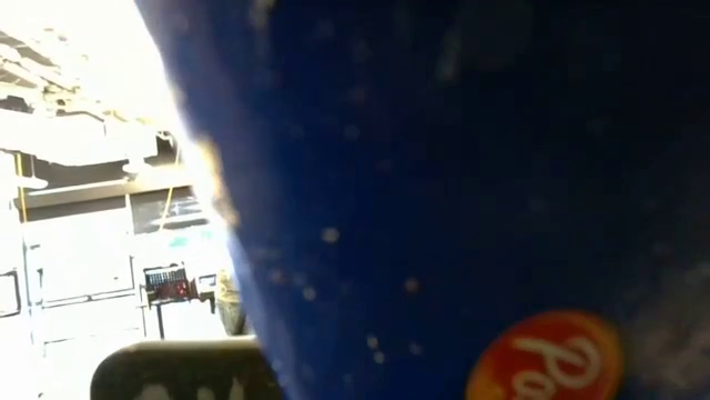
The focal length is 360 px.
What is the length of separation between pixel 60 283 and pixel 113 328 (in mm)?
739

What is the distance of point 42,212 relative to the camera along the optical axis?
3.90 m

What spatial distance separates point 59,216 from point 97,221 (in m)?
0.39

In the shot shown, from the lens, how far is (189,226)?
4.05 m

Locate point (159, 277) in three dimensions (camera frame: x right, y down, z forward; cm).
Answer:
(-209.4, 77.4, 375.4)

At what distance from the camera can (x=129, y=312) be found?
3.79m

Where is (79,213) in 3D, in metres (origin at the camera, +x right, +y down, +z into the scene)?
(-3.111, 0.115, 3.964)

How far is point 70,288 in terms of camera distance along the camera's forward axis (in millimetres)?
3764

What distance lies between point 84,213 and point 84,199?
16.1 cm

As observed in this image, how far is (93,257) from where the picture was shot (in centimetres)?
388.0

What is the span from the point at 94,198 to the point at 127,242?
623 mm

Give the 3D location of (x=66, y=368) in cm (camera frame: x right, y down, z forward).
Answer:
(-293.6, 165.3, 357.1)

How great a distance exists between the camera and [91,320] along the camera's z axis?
3.72 m

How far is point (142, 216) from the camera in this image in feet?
13.22

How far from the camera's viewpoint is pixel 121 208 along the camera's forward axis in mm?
4047

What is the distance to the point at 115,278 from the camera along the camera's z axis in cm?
385.5
